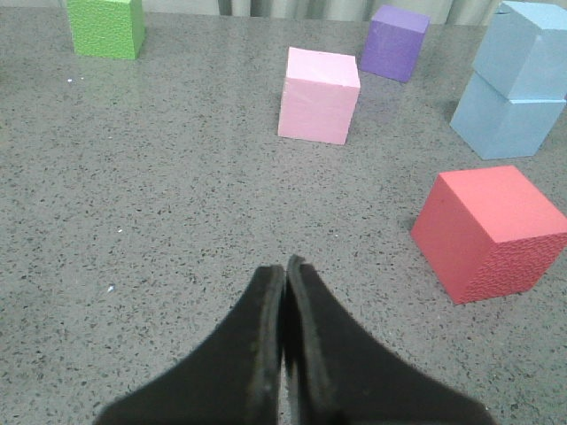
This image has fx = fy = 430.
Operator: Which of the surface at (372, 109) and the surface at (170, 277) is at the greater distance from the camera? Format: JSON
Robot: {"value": "surface at (372, 109)"}
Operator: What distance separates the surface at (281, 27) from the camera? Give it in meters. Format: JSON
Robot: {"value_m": 0.584}
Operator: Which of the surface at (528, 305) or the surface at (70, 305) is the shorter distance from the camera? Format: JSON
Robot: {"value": "surface at (70, 305)"}
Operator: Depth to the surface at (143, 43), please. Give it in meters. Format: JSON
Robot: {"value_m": 0.497}
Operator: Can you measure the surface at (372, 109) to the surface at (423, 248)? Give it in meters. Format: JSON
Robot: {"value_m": 0.193}
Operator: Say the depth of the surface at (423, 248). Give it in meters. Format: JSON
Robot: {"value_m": 0.307}
